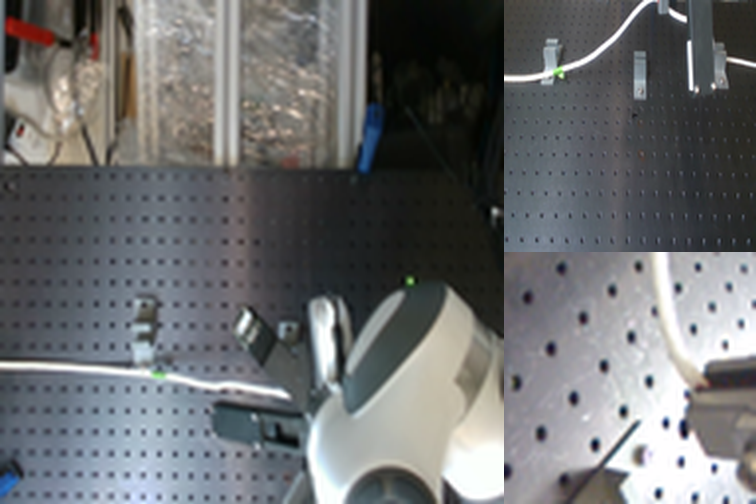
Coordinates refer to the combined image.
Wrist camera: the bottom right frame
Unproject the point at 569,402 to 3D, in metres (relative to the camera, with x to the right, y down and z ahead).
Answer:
(-0.034, 0.010, 0.238)

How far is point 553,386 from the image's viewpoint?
226 millimetres

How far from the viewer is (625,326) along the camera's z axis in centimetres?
25.6

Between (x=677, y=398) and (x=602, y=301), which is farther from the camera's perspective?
(x=677, y=398)

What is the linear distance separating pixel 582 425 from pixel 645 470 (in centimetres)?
5.1

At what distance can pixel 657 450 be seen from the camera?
0.270m

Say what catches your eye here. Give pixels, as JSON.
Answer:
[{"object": "cable", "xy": [661, 270]}]

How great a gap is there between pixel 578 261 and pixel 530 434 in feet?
0.257

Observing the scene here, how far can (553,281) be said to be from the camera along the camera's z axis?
0.227 meters

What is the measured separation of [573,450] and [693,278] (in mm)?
130

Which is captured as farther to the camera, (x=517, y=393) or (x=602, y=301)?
(x=602, y=301)

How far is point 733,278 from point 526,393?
0.613 feet

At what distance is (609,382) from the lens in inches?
9.76

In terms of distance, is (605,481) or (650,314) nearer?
(605,481)

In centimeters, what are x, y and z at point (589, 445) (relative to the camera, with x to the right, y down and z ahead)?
(-2.3, 3.0, 24.4)

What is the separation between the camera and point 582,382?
0.775 ft

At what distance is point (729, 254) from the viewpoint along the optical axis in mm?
322

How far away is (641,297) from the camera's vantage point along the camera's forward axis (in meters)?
0.265
